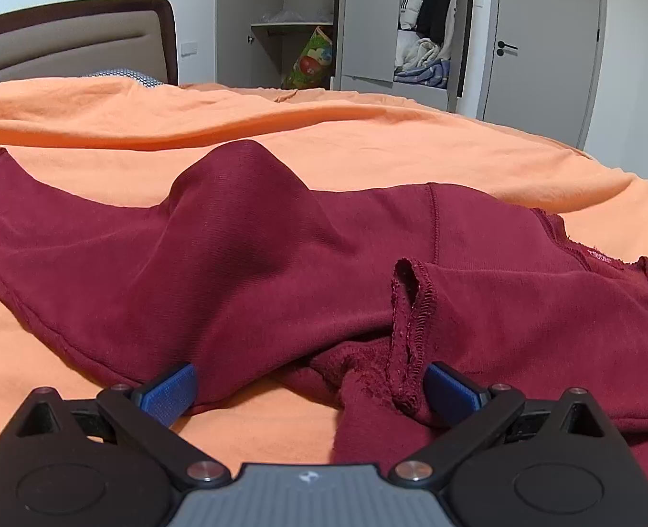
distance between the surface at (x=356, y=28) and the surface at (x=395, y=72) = 1.5 feet
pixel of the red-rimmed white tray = Not visible
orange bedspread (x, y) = (x=68, y=142)
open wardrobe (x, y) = (x=421, y=23)
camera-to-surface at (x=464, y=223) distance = 0.7 feet
